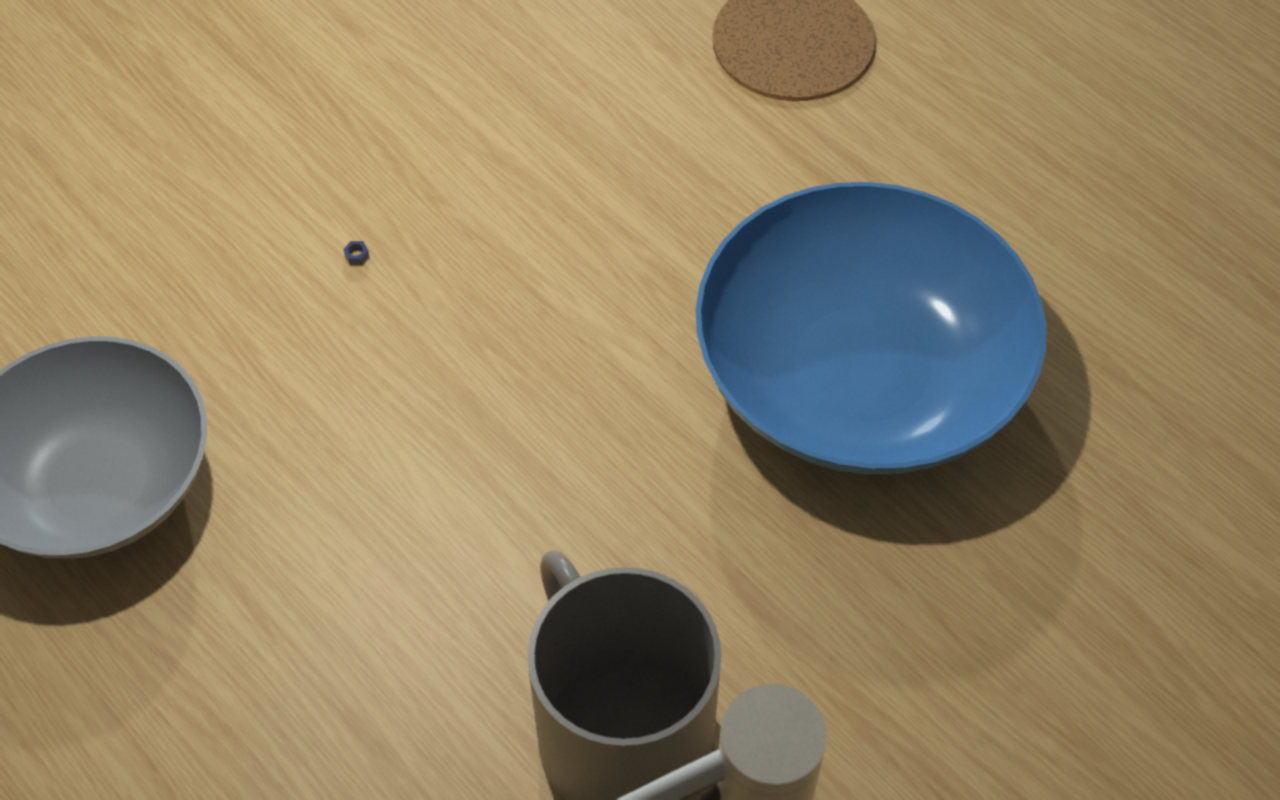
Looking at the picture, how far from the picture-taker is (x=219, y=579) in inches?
36.95

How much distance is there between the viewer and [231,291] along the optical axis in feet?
3.410

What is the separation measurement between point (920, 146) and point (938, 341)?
0.149 metres

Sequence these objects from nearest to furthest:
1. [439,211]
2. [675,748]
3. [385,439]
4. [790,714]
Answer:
[790,714] → [675,748] → [385,439] → [439,211]

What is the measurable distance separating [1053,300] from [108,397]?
537 millimetres

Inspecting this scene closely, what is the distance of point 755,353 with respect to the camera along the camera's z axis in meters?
1.004

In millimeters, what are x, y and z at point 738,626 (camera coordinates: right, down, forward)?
(51, 117, 924)

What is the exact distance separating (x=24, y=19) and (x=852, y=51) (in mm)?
534

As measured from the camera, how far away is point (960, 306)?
1017mm

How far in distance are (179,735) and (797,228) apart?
437 millimetres

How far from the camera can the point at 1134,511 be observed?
3.150 feet

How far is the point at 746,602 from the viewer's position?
93.1 cm

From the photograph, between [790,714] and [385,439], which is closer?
[790,714]

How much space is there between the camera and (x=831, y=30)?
1.145m

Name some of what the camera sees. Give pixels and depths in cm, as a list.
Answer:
- bowl (870, 327): 102.0 cm

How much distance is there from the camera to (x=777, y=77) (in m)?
1.124

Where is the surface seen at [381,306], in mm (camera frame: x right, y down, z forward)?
(-149, -54, 1033)

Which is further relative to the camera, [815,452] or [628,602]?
[815,452]
